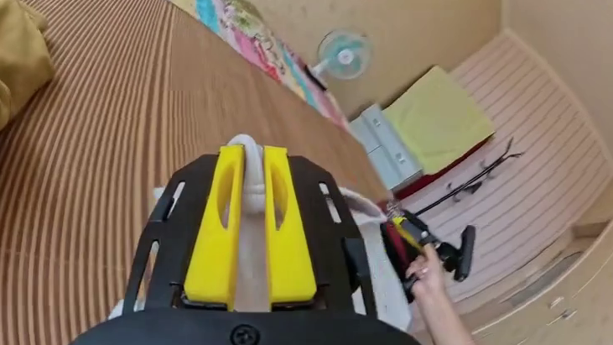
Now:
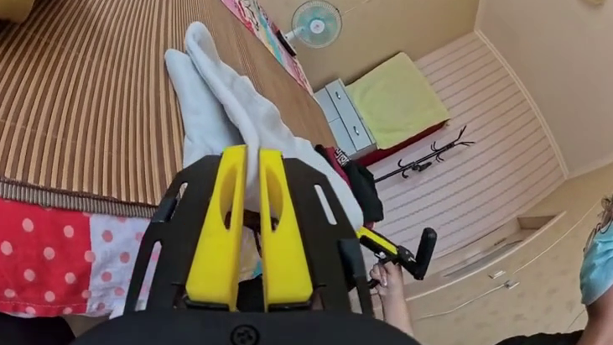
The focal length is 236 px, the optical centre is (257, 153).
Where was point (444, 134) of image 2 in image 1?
[490, 148]
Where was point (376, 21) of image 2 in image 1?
[405, 38]
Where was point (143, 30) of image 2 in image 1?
[129, 142]
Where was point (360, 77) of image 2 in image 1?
[396, 99]
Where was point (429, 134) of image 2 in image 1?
[476, 151]
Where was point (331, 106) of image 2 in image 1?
[370, 135]
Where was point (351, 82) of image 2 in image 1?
[388, 106]
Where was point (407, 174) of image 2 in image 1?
[459, 197]
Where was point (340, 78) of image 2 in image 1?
[376, 103]
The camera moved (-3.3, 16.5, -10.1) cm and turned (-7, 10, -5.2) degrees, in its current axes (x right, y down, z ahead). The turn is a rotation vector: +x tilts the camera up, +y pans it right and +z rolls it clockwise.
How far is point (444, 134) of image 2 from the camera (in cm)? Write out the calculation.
Same point in image 1: (490, 148)
Lens distortion: too large to triangulate
Estimated depth ≈ 271.1 cm
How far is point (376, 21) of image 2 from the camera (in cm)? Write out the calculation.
Same point in image 1: (405, 38)
Lens distortion: too large to triangulate
Estimated depth ≈ 243.8 cm
